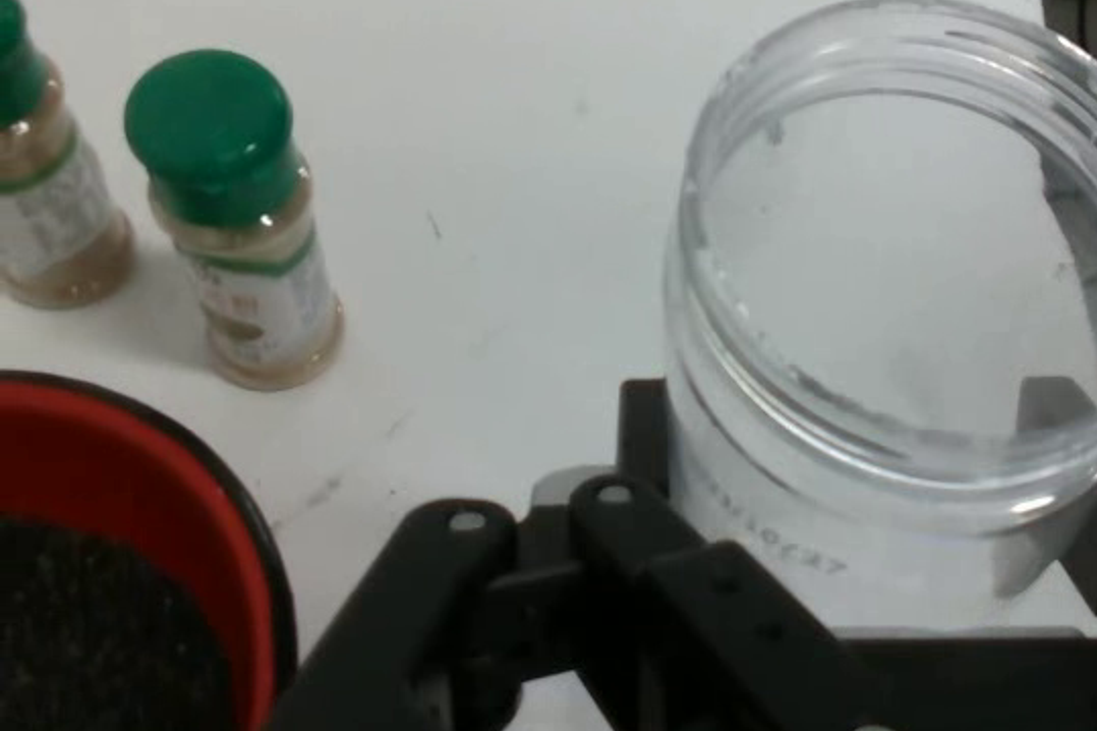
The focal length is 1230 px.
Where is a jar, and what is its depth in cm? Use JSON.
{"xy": [210, 117], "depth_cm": 28.0}
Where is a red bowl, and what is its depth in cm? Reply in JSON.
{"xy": [92, 461], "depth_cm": 29.3}
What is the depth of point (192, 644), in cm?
29.9
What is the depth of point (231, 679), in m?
0.294
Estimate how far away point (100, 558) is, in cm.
30.6
